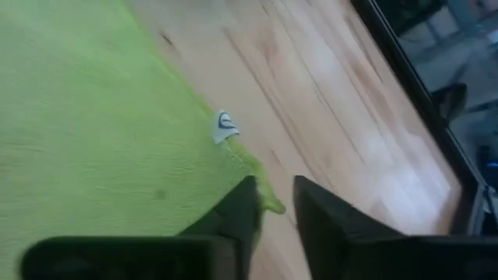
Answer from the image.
the lime green towel located at 117,169 lateral displacement relative to the gripper ... left 8.4 cm
the lime green towel located at 117,169 along-axis offset from the gripper tips ... 2.9 cm
